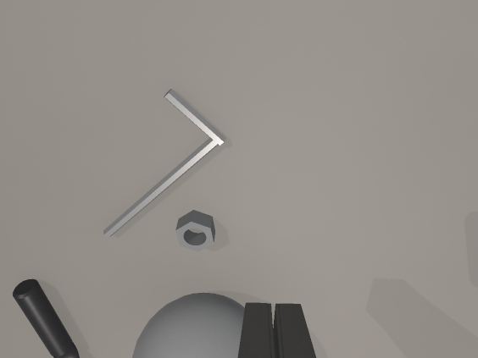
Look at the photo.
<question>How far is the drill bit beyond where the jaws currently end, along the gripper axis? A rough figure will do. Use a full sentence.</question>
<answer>The forward offset of the drill bit from the gripper's fingertips along the approach axis is 7 centimeters.</answer>
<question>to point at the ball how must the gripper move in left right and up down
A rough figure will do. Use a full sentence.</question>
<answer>The planar move that aligns the end effector with the ball is 3 centimeters to the left and 5 centimeters down.</answer>
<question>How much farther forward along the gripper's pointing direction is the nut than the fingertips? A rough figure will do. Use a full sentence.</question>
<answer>Along where the gripper points, the separation between its tips and the nut is 7 centimeters.</answer>
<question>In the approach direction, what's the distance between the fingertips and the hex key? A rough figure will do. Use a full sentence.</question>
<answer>Looking down the gripper's axis, the fingertips are behind the hex key by 7 centimeters.</answer>
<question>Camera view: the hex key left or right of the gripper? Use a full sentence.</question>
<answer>To reach the hex key, the hand has to go left.</answer>
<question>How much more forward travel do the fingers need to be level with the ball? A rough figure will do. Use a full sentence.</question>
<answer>To be level with the ball, the gripper must still advance 4 centimeters.</answer>
